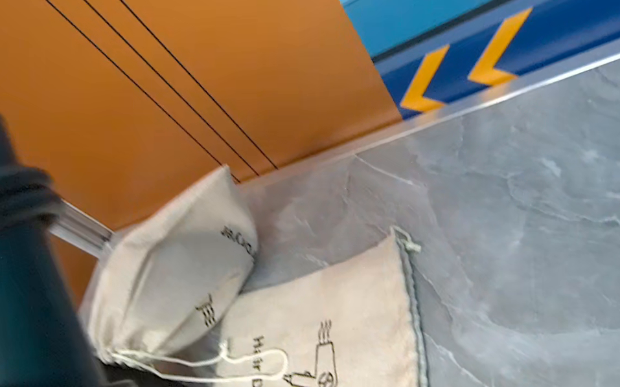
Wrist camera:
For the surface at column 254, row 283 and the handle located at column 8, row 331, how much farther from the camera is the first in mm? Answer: About 432 mm
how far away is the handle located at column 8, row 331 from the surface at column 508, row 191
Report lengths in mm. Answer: About 399 mm
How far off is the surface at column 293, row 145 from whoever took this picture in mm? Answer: About 624 mm
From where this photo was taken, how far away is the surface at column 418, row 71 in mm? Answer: About 512 mm
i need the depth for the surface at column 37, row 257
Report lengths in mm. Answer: About 104 mm
